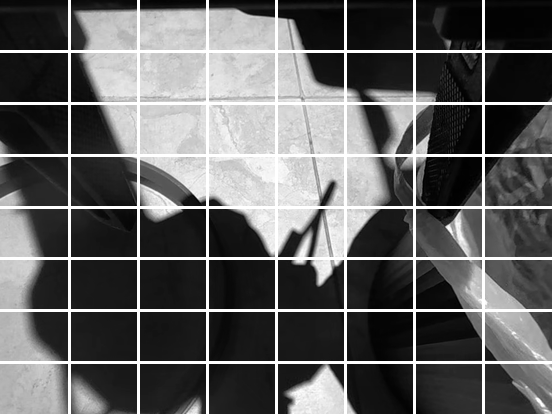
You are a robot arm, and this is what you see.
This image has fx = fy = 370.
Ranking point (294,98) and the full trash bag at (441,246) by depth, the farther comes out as point (294,98).
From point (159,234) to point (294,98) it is two hundred six millimetres.
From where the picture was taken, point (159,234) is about three hundred thirty-four millimetres away.
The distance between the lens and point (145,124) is three hundred eighty millimetres.
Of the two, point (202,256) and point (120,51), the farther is point (120,51).
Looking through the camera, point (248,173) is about three hundred sixty-seven millimetres away.
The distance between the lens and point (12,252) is three hundred nineteen millimetres.
